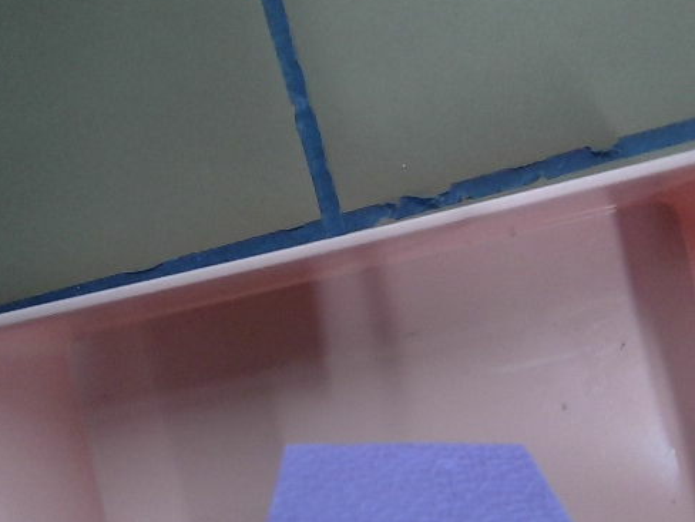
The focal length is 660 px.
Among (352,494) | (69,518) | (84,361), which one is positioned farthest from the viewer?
(84,361)

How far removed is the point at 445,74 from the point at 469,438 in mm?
174

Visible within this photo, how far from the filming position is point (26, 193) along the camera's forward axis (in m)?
0.340

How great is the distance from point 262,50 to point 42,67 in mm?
114

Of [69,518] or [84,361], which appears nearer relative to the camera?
[69,518]

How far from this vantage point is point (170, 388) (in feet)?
1.076

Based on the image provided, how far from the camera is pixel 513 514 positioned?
15.0 cm

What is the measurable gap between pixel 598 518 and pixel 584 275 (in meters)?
0.115

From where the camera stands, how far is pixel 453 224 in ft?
0.728

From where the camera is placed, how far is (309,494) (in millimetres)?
158

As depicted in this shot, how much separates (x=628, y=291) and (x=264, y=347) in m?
0.175

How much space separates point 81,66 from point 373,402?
0.731ft

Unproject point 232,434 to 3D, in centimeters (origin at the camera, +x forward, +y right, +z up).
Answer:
(32.4, -5.7, -8.6)

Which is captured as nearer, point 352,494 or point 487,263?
point 352,494

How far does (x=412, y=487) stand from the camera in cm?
16.1

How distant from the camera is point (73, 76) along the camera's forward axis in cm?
33.8

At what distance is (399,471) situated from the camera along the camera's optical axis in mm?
167

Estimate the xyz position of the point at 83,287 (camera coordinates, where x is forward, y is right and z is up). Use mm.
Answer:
(336, -134, -13)

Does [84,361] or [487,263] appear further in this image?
[84,361]

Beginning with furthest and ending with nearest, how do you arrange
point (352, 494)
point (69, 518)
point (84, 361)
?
point (84, 361) → point (69, 518) → point (352, 494)

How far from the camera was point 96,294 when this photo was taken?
0.229m

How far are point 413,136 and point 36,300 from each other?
20.8cm

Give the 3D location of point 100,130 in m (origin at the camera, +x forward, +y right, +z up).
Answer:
(0.336, -0.124, 0.065)
